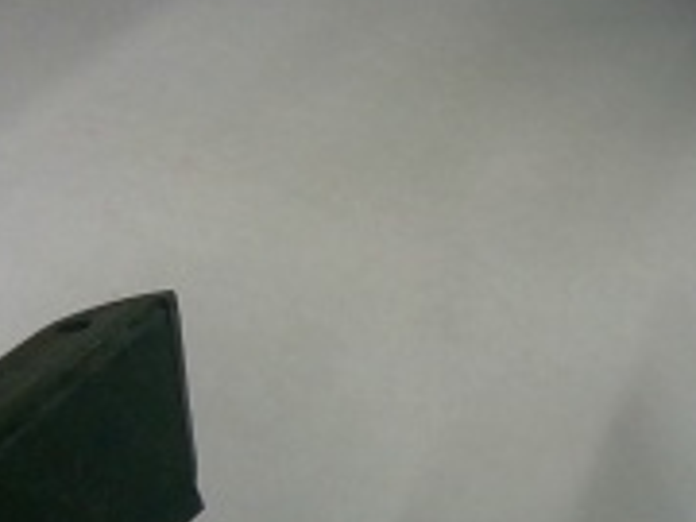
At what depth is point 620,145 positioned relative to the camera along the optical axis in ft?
0.690

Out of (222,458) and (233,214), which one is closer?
(222,458)

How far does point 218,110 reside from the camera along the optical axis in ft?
0.675

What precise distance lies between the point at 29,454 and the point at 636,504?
0.117 meters

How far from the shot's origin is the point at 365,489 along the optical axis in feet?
0.494

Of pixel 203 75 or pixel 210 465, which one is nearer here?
pixel 210 465

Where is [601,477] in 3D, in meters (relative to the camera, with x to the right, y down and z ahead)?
(0.048, 0.042, 0.154)

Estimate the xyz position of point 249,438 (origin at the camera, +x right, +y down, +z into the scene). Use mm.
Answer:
(-17, 32, 156)

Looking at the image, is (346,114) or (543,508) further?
(346,114)

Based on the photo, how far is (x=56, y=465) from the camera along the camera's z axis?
0.072 metres

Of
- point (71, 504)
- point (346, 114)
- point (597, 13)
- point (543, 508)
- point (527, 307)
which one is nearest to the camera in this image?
point (71, 504)

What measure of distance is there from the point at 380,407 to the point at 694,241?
89 millimetres

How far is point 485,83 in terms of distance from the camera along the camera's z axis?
0.220 m

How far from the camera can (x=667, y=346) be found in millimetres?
173

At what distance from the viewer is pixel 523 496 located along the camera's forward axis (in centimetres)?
15.1

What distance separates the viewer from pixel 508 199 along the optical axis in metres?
0.196

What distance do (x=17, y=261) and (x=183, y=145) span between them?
43mm

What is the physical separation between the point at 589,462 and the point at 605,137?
93 mm

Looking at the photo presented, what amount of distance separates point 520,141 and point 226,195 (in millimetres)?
72

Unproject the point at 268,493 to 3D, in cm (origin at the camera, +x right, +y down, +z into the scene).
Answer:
(-1.3, 4.0, 14.9)

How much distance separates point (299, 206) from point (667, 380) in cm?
8.8

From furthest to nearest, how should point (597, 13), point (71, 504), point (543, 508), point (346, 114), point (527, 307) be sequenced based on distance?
1. point (597, 13)
2. point (346, 114)
3. point (527, 307)
4. point (543, 508)
5. point (71, 504)

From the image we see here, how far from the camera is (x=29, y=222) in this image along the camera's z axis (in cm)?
18.2
